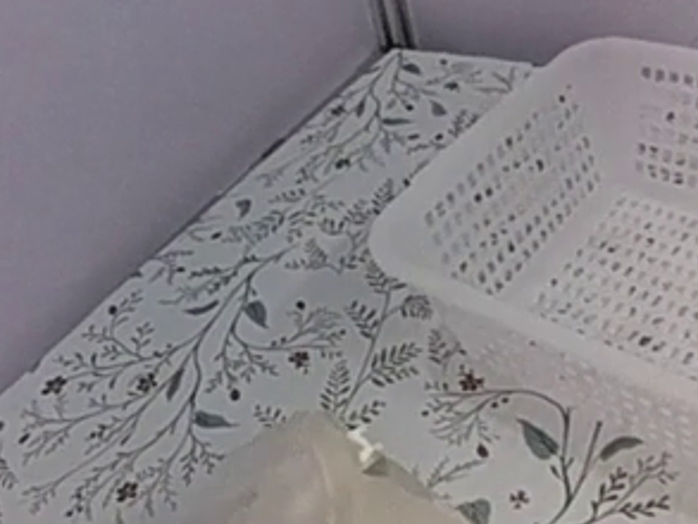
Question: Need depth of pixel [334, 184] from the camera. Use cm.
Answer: 66.7 cm, roughly.

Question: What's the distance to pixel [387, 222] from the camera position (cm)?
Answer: Close to 43.3 cm.

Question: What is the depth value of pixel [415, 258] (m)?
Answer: Approximately 0.434 m.

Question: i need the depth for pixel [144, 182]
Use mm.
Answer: 643 mm or so.

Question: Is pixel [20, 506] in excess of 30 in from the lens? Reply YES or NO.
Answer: NO.

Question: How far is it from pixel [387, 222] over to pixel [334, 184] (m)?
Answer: 0.240 m

